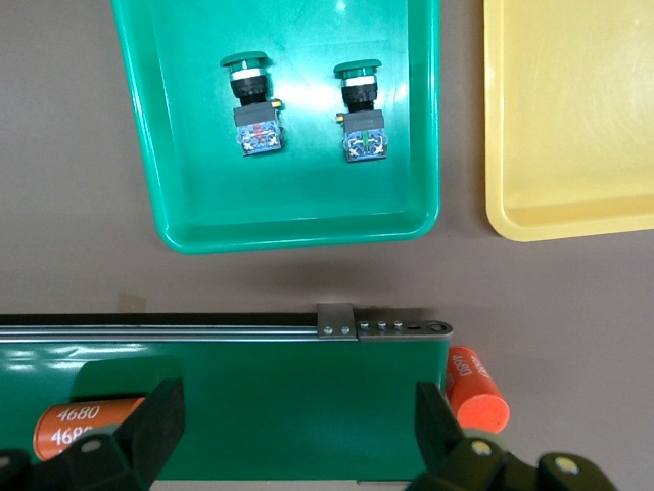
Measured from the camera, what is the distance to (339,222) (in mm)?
367

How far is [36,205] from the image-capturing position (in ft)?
1.223

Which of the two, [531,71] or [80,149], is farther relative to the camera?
[80,149]

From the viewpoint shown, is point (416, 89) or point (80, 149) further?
point (80, 149)

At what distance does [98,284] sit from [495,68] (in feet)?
1.357

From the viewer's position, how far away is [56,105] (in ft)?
1.138

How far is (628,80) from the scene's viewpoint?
0.333 m

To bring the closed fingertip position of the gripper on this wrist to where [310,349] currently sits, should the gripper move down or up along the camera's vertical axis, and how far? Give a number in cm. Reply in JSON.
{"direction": "down", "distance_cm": 2.6}

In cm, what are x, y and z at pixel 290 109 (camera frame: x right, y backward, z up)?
(-3.4, -34.8, 12.1)

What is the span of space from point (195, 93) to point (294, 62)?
0.297ft

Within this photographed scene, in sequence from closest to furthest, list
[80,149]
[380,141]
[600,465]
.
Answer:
1. [380,141]
2. [80,149]
3. [600,465]

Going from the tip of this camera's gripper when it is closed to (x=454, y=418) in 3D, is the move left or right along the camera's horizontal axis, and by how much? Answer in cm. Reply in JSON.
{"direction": "right", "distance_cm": 4.9}

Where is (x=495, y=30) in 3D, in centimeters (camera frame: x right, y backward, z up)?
(12.8, -30.2, 16.7)

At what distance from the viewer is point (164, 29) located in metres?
0.329

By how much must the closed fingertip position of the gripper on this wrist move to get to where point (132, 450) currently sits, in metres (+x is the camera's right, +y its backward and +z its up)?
(-0.046, 0.051, 0.001)

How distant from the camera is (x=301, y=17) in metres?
0.327

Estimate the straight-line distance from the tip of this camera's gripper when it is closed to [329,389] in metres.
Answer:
0.192

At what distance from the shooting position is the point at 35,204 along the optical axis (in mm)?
373

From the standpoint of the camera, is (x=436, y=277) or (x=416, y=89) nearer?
(x=416, y=89)

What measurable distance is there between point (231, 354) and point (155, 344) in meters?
0.065

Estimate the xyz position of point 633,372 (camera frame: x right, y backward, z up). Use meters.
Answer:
(0.320, -0.413, -0.132)

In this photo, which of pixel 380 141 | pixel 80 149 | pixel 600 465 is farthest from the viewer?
pixel 600 465

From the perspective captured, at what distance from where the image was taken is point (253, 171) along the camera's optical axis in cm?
36.3

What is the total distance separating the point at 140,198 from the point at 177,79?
114 millimetres

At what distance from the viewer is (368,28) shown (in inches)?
12.89

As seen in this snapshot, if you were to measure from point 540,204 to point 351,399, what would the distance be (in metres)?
0.248

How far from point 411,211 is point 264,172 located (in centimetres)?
14.0
